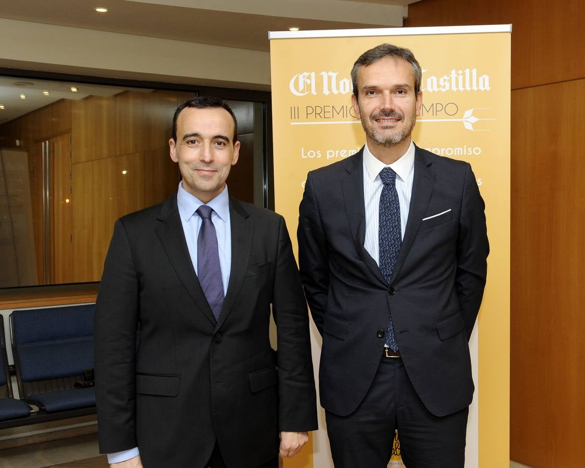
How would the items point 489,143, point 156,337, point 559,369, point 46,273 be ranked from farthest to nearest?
point 46,273 → point 559,369 → point 489,143 → point 156,337

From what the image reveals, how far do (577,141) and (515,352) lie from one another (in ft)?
4.98

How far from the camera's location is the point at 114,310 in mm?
1827

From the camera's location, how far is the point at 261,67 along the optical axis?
19.2 feet

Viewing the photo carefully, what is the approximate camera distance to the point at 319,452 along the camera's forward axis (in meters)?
2.90

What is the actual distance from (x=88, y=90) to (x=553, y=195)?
383cm

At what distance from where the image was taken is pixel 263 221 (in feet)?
6.61

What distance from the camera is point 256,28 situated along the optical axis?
509 cm

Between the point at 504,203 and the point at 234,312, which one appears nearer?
the point at 234,312

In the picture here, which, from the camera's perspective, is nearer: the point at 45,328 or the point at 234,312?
the point at 234,312

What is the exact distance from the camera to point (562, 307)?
4184mm

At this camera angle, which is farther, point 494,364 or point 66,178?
point 66,178

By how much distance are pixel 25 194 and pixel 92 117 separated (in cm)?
87

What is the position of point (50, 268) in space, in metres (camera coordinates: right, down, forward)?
(-2.02, 0.28, 5.23)

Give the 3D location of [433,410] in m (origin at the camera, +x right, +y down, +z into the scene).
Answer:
(0.45, 0.55, 1.98)

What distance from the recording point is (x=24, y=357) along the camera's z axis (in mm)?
4461

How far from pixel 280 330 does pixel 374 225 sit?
0.47 meters

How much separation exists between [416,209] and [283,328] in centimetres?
58

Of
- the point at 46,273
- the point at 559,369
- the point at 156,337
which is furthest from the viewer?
the point at 46,273

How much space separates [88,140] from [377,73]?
387 cm

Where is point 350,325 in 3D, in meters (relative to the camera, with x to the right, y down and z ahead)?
(0.19, 0.30, 2.05)

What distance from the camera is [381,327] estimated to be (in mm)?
2000

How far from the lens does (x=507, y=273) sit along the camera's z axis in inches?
114
